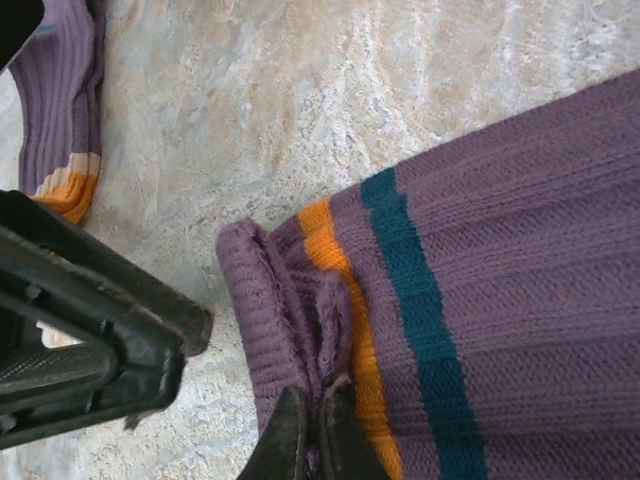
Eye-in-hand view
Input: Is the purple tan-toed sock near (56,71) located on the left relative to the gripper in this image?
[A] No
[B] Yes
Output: [B]
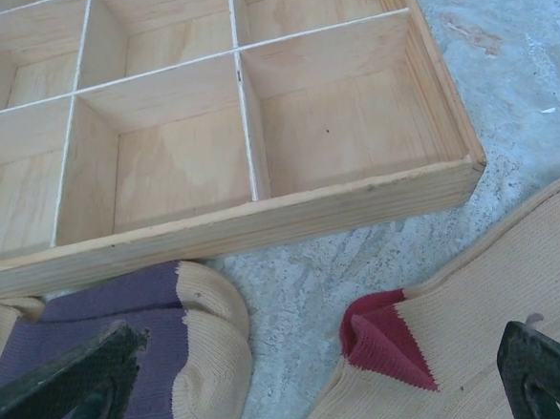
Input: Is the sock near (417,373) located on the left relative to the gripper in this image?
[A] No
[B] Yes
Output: [A]
